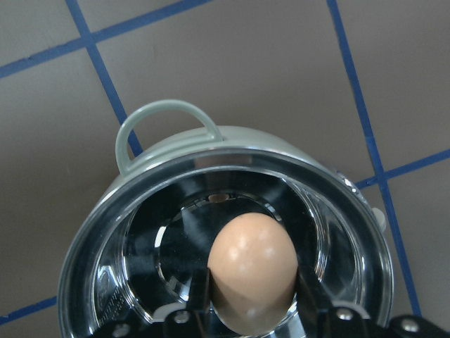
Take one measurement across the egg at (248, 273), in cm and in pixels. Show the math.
True size ≈ 4.0 cm
Edges: (211, 273), (296, 273)
Size in pixels = 296 − 211 = 85 px
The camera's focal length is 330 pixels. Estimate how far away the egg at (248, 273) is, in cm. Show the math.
Distance = focal length × true size / size in pixels = 330 × 4.0 / 85 = 15.5 cm
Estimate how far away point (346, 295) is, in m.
0.277
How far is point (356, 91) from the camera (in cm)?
34.5
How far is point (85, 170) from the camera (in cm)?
33.5
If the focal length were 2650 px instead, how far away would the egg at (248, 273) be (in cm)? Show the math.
Distance = focal length × true size / size in pixels = 2650 × 4.0 / 85 = 124.7 cm
